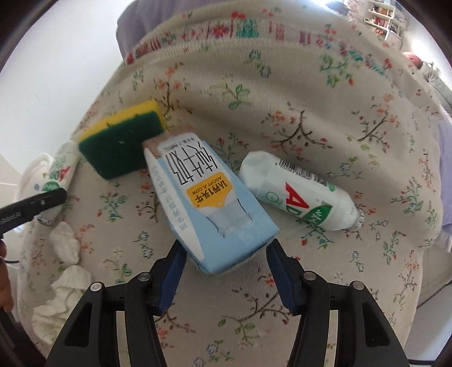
The range from the camera to the light blue carton is 9.6 centimetres.
In camera coordinates, the floral cloth near (291, 80) has a depth of 10.0 centimetres.
The estimated width of the light blue carton is 5.0 centimetres.
The distance from the camera to the yellow-green sponge comes out to 11.9 centimetres.
